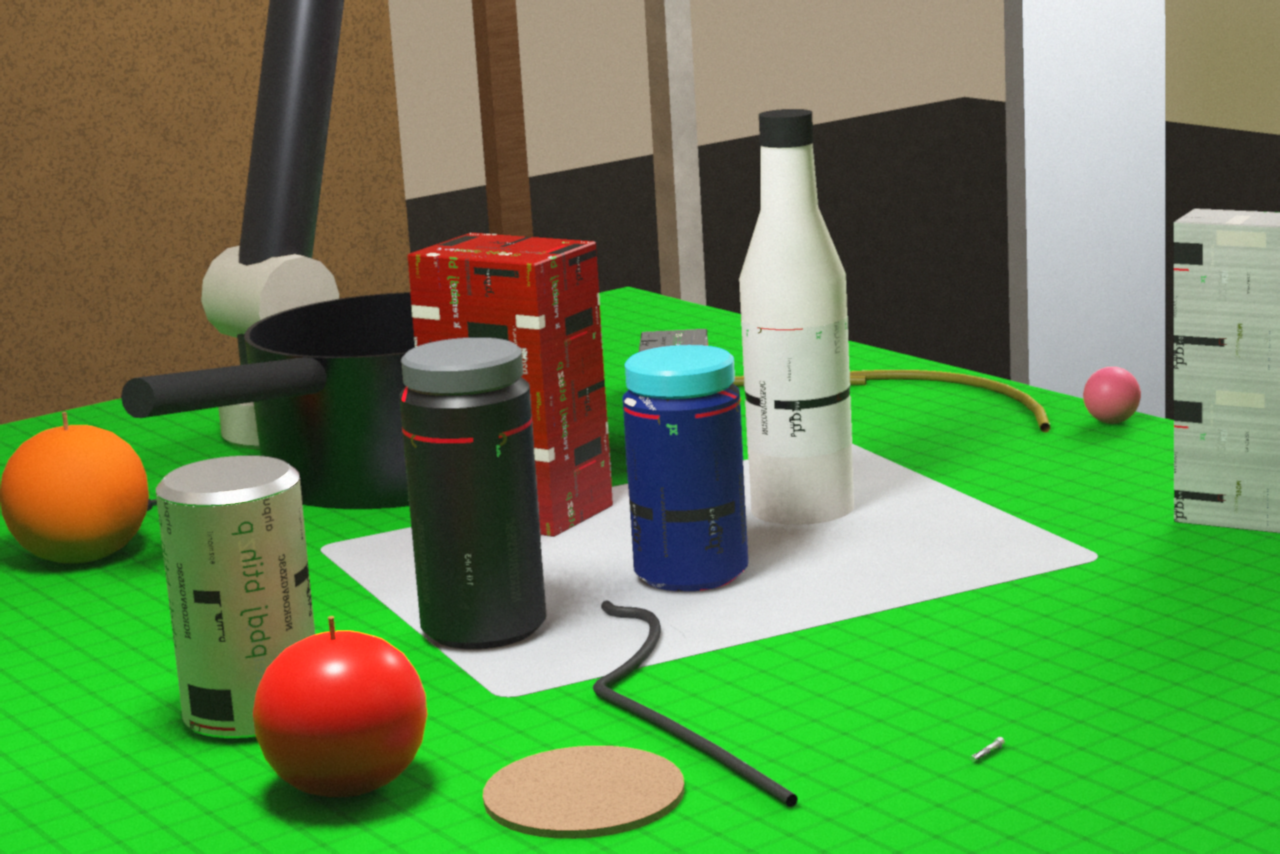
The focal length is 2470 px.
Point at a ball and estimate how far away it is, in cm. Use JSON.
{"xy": [1112, 395], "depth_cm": 154.8}
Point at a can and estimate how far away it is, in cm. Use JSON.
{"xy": [232, 583], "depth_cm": 112.7}
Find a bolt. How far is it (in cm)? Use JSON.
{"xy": [988, 749], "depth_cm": 108.6}
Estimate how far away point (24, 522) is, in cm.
138.8
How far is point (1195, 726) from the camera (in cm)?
110.5
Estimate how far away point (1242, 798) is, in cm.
103.1
